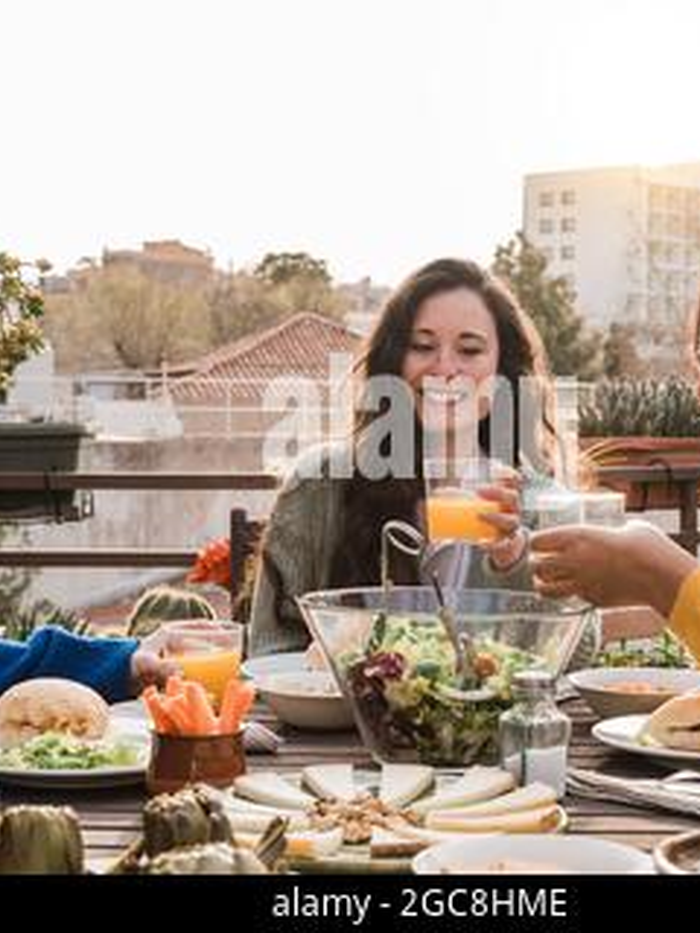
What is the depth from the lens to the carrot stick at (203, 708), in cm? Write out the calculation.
Opposite edges: (196, 682), (208, 735)
Actual size across the view: about 5.2 cm
Apparent size = sqrt((208 - 196)^2 + (735 - 682)^2) = 54 px
Focal length: about 1640 px
Distance from the camera = focal length * actual size / apparent size = 1640 * 5.2 / 54 = 157.9 cm
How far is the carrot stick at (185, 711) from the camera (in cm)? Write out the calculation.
Opposite edges: (182, 685), (182, 736)
Actual size across the view: about 4.8 cm
Apparent size = 736 - 685 = 51 px
Distance from the camera = focal length * actual size / apparent size = 1640 * 4.8 / 51 = 154.4 cm
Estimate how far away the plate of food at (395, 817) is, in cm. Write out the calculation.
Opposite edges: (229, 815), (567, 815)
Actual size across the view: about 29.8 cm
Apparent size = 567 - 229 = 338 px
Distance from the camera = focal length * actual size / apparent size = 1640 * 29.8 / 338 = 144.6 cm
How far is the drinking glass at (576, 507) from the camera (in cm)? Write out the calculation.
Opposite edges: (527, 511), (625, 507)
Actual size across the view: about 11.2 cm
Apparent size = sqrt((625 - 527)^2 + (511 - 507)^2) = 98 px
Distance from the camera = focal length * actual size / apparent size = 1640 * 11.2 / 98 = 187.4 cm
